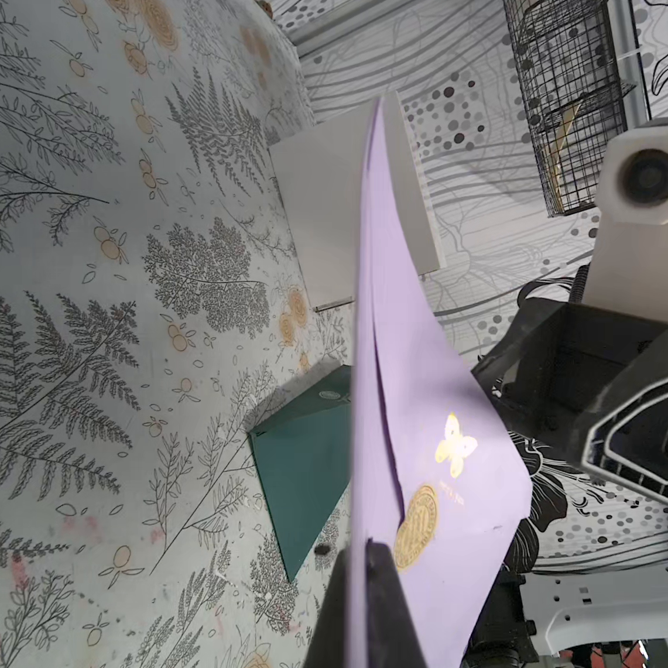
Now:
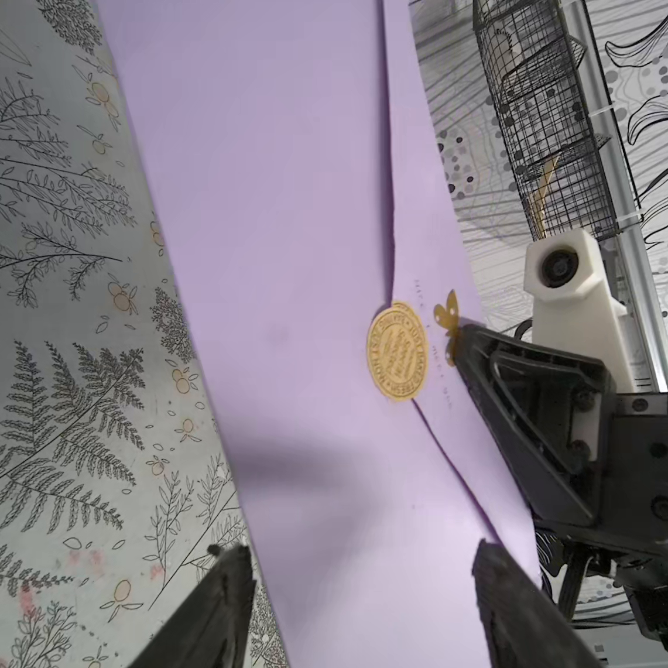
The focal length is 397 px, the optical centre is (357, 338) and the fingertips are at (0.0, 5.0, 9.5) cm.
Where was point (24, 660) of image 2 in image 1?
[19, 632]
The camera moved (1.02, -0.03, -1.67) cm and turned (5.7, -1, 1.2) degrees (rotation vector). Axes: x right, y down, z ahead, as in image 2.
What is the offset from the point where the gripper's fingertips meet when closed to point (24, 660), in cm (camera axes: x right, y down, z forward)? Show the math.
Match in image 1: (19, 632)
Lens distortion: small
Corrected for the turn = (19, 632) rotated by (-5.7, 1, -1.2) degrees = (10, 701)
Disparity in y = 701 - 660 = 41 px
Pixels from centre = 701 - 338 = 363 px
Depth = (focal length * move down - pixels from centre * move ahead) / disparity = (397 * (-0.03) - 363 * (-1.67)) / 41 = (-11.91 - (-606.21)) / 41 = 594.3 / 41 = 14.5 cm
Right of the camera ~ -12.3 cm
Down from the camera ~ 11.1 cm
Offset = (right, down, depth) - fingertips = (-12.3, 11.1, 14.5) - (0.0, 5.0, 9.5) = (-12.3, 6.1, 5.0) cm
Is that point where the fingertips would close? no
